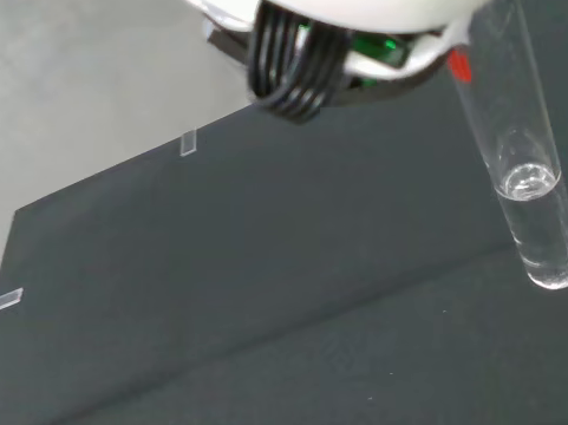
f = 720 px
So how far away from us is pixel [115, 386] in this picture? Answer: around 619 mm
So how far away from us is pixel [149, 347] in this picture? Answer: around 633 mm
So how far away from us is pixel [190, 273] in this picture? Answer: around 676 mm
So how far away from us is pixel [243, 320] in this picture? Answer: around 607 mm
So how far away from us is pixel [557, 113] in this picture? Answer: around 611 mm
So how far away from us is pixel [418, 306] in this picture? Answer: around 539 mm
